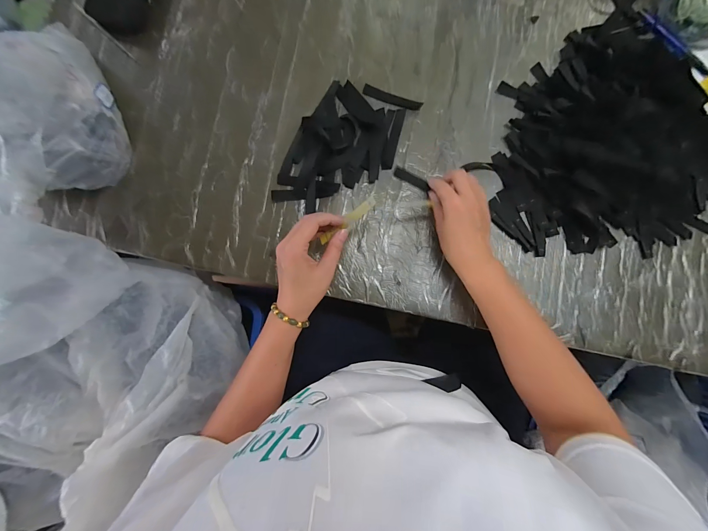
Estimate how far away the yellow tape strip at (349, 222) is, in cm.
37.2
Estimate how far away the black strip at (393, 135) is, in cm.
43.8
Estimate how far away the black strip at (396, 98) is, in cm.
45.0
